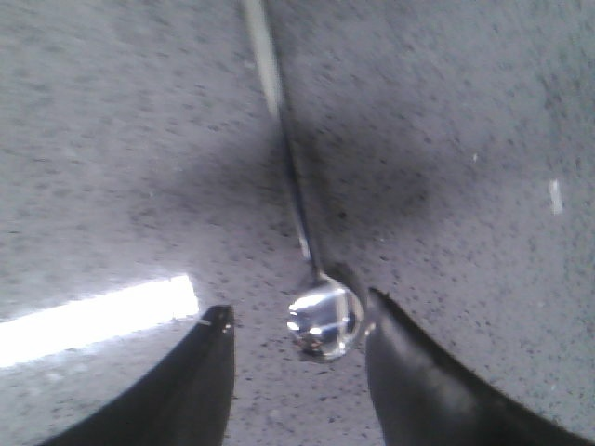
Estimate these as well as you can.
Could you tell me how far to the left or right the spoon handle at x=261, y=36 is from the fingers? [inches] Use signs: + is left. 0.8
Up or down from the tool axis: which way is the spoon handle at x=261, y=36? up
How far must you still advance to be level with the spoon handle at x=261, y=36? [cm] 12.9
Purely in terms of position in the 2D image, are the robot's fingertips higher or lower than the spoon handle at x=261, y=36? lower
